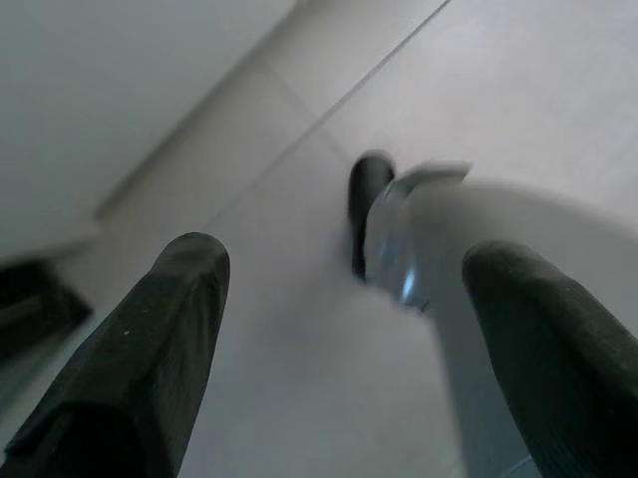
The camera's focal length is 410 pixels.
Is it more than 4 centimeters from the camera to point (171, 312)? Answer in JSON.
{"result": true}
Please report the distance between the lens and point (284, 153). In centimetres, please. No need to be exact. Answer in JSON.
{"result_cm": 61}
distance from camera to point (390, 21)? In centimetres, please. No need to be exact. Answer in JSON.
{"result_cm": 56}
Distance of point (122, 335) from the lens? In centimetres, please. No need to be exact. Answer in JSON.
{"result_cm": 6}
